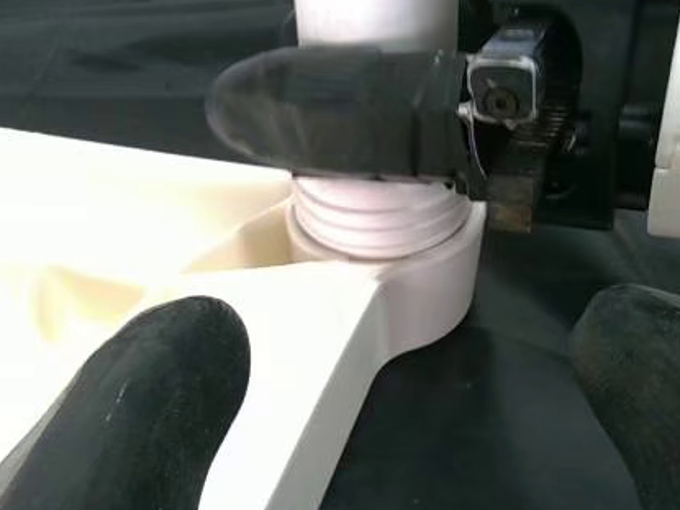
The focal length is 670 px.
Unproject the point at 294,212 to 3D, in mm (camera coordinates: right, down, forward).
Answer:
(-12, -11, 177)

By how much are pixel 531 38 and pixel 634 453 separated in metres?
0.069

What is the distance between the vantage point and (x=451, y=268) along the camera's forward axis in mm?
174

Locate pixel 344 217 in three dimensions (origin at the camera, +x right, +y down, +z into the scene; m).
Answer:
(0.002, -0.009, 0.161)

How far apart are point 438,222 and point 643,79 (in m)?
0.062

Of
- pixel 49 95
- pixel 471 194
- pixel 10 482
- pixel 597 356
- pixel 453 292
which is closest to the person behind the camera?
pixel 10 482

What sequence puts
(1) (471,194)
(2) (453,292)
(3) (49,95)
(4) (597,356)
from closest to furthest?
(4) (597,356)
(1) (471,194)
(2) (453,292)
(3) (49,95)

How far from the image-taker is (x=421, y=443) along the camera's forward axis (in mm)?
171

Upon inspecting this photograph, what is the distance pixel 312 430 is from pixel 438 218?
60 millimetres

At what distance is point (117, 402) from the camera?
6.9cm

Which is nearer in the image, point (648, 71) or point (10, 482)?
point (10, 482)

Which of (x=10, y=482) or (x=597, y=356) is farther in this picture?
(x=597, y=356)

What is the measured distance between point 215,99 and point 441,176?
5.3cm

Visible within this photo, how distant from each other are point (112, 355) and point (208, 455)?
0.059 ft

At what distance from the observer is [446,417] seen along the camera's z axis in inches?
6.96

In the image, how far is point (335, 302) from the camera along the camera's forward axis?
0.163 m

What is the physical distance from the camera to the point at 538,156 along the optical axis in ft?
0.386

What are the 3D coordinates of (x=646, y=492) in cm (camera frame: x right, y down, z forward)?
(3.8, 2.9, 7.9)

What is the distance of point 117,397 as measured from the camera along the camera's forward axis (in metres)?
0.070

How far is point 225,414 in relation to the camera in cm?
9.0

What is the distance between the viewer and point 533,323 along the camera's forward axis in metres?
0.198

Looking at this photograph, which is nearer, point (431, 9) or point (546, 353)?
point (431, 9)

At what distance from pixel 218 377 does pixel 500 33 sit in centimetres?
7.7
